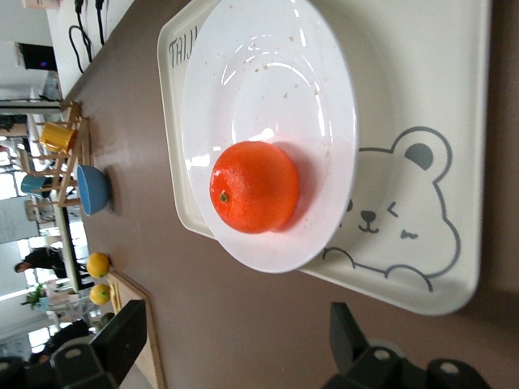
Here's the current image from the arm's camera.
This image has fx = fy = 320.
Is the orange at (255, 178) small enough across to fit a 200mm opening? Yes
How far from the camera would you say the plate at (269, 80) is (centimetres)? Close to 26.2cm.
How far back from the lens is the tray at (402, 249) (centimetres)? Looks like 20.3cm.
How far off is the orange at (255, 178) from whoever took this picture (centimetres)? 22.8cm or so.
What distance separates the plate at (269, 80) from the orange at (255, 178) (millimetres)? It comes to 91mm.
